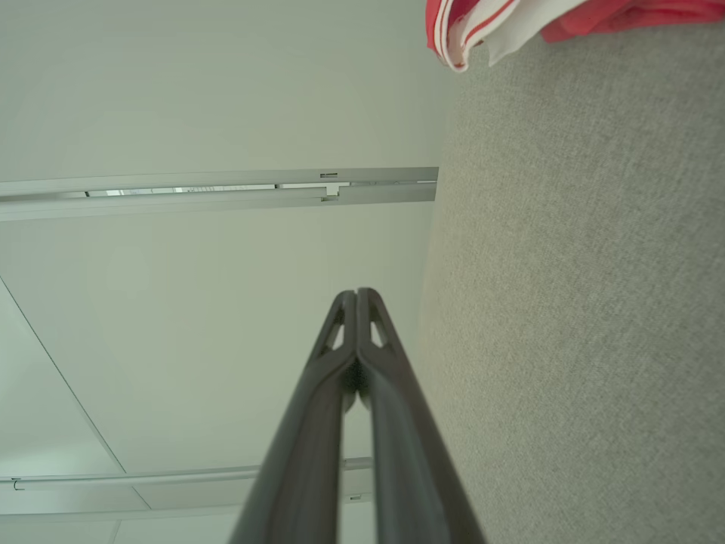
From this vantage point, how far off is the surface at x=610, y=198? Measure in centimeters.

16.8

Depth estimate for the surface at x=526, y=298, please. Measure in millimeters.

238

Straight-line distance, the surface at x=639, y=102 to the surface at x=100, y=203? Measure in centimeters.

79.1

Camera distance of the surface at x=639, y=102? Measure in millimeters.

150

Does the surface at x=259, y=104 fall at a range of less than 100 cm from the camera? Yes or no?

yes

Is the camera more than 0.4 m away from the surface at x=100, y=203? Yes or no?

yes

